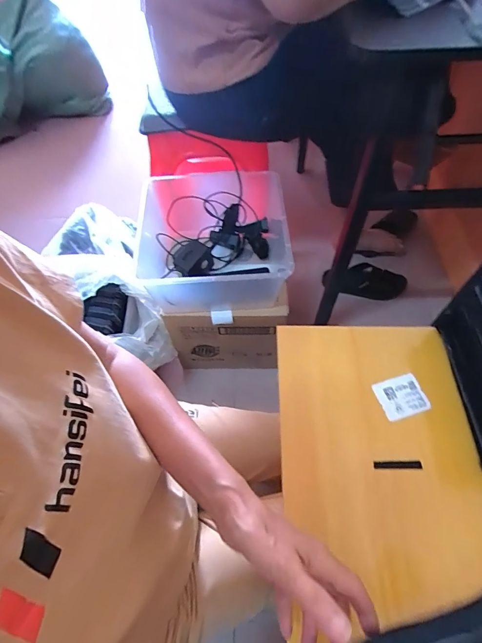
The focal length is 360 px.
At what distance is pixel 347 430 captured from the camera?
1.433ft

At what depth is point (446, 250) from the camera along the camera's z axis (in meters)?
1.38

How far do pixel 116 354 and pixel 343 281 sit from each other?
915 mm

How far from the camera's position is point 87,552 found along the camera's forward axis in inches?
9.69

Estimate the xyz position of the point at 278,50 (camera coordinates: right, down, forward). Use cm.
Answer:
(6.8, -48.6, 63.8)

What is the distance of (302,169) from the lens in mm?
1508

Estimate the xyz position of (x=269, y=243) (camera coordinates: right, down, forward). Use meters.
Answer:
(0.071, -0.194, 0.891)

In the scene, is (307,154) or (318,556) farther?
(307,154)

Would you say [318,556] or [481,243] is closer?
[318,556]

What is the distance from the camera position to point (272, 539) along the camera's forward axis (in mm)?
267

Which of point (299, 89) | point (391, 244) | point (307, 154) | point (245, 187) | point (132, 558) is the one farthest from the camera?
point (307, 154)

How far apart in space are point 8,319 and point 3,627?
171 millimetres

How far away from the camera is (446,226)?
132.5cm

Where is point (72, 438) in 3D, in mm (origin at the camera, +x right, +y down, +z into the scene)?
(-115, 80, 244)

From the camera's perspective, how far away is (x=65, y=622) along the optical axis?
22.7 centimetres

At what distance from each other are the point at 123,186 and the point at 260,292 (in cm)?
142.8

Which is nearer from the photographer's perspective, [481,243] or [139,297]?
[139,297]

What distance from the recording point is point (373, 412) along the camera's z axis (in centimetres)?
44.4

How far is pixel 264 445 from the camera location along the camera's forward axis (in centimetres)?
48.9

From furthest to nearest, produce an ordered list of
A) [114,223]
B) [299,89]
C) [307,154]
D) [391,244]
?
1. [307,154]
2. [391,244]
3. [114,223]
4. [299,89]

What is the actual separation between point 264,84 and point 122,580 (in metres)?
0.85

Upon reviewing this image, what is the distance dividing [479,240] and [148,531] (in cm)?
142.2

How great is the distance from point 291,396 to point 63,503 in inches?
11.52
